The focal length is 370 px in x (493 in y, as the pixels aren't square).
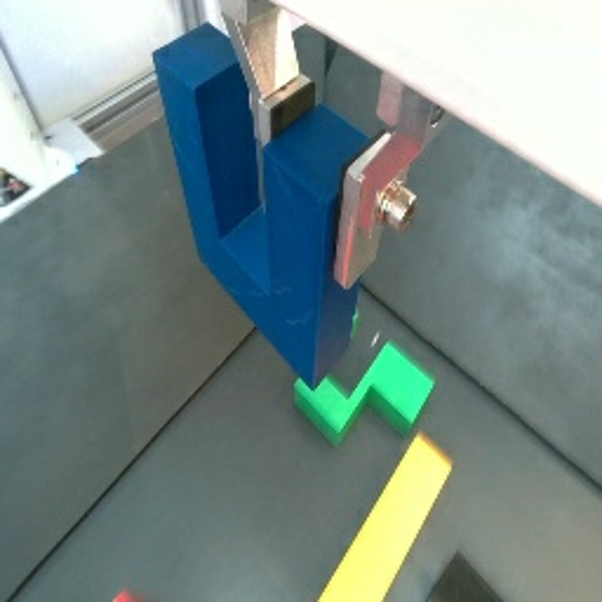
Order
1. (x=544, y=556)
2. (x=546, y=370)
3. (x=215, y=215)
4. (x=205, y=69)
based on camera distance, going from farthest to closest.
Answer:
(x=546, y=370)
(x=544, y=556)
(x=215, y=215)
(x=205, y=69)

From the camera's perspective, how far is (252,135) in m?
0.194

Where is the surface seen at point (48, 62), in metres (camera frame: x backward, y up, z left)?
(-0.713, 0.355, 0.481)

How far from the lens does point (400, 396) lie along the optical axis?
0.380 meters

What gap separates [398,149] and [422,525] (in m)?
0.316

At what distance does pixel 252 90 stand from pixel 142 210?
27.8 centimetres

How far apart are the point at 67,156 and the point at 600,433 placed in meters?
0.827

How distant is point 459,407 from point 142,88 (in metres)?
0.806

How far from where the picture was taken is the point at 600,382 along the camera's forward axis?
0.353m

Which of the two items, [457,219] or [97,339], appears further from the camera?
[457,219]

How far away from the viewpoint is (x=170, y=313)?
0.395 meters

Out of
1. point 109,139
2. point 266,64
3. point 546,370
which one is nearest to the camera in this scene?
point 266,64

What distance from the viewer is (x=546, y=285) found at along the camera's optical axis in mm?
370

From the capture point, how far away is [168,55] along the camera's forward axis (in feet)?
0.557

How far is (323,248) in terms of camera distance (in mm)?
138

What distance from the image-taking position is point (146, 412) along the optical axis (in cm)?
38.3

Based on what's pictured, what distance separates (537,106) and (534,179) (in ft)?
1.207

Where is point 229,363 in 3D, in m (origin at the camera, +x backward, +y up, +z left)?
(-0.437, -0.053, 0.076)

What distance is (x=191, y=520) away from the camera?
355mm

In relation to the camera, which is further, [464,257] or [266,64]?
[464,257]

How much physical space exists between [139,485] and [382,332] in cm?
29.9

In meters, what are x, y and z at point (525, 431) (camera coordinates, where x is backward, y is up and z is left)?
(-0.391, -0.103, -0.248)

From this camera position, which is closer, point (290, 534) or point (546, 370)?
point (290, 534)
